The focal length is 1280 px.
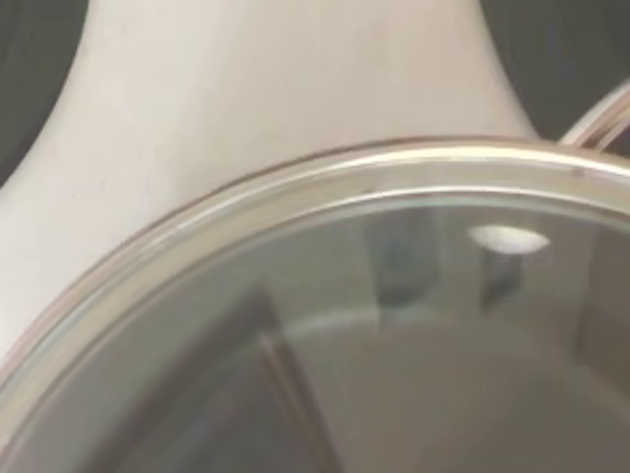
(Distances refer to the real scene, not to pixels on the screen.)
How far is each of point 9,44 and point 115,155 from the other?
4.2 cm

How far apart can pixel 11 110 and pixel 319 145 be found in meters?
0.08

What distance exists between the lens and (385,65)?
351 mm

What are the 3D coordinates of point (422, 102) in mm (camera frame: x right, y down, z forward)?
(29, -36, 351)

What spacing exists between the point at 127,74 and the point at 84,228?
0.04 metres

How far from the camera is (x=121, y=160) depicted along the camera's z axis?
34.1 cm

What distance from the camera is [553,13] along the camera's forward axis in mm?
350

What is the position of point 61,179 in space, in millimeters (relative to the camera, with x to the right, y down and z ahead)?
(-68, -15, 339)

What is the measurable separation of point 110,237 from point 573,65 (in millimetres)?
130

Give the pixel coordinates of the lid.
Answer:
(349, 431)

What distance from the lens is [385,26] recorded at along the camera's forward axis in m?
0.35

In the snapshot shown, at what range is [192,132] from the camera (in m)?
0.34

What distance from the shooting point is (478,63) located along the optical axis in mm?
354

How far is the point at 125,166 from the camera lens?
34.1cm

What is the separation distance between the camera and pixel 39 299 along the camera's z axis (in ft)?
1.10
